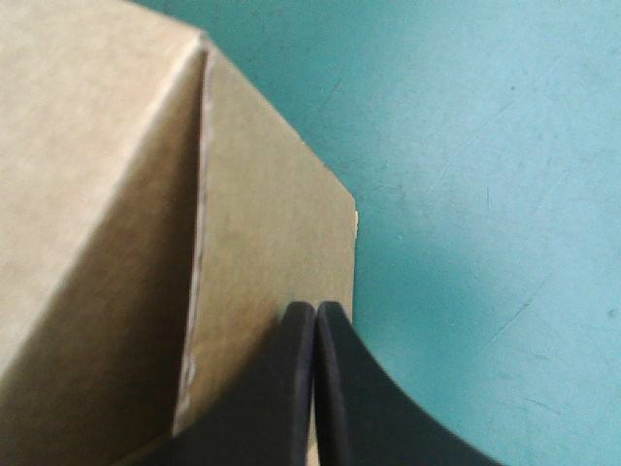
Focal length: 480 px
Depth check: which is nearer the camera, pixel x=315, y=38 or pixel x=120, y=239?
pixel x=120, y=239
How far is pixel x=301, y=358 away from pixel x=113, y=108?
5.5 cm
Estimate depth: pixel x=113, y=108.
8.0 cm
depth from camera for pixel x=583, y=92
22.9 cm
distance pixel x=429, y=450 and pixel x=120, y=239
5.6 cm
